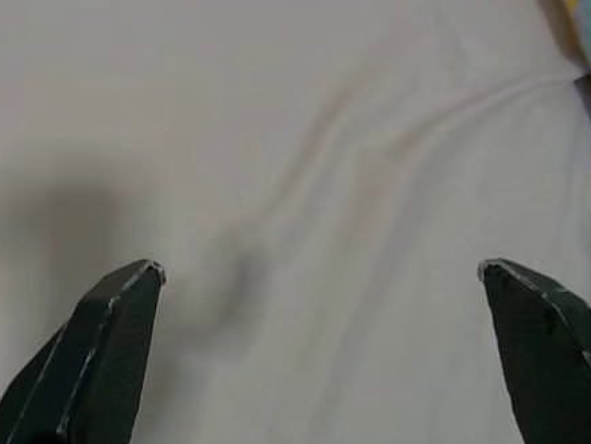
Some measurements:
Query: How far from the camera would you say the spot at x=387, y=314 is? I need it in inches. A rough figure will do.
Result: 12 in
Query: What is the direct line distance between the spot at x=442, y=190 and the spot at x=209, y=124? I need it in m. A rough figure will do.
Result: 0.16 m
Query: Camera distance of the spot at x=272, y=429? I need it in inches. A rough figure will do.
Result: 11 in
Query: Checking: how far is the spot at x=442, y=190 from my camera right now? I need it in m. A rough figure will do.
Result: 0.36 m
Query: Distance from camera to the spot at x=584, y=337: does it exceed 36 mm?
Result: yes
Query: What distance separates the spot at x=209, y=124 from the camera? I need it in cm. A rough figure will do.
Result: 31 cm
